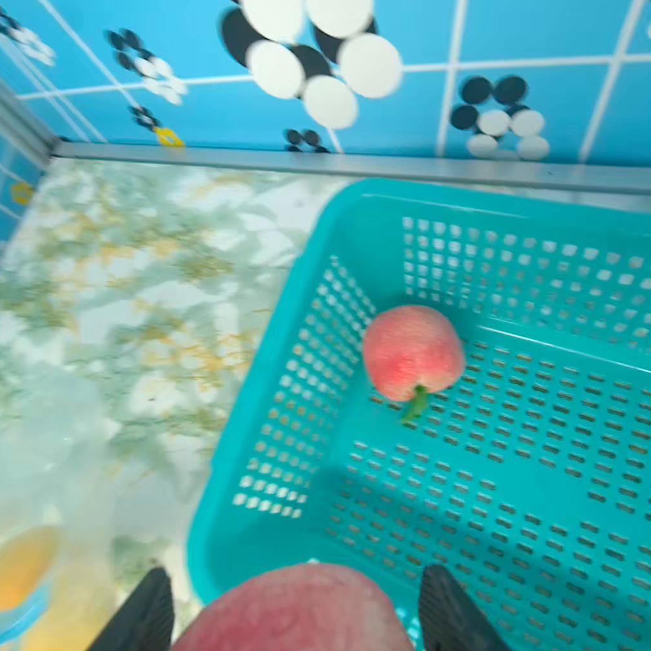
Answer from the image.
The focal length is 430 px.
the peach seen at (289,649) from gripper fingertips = 3cm
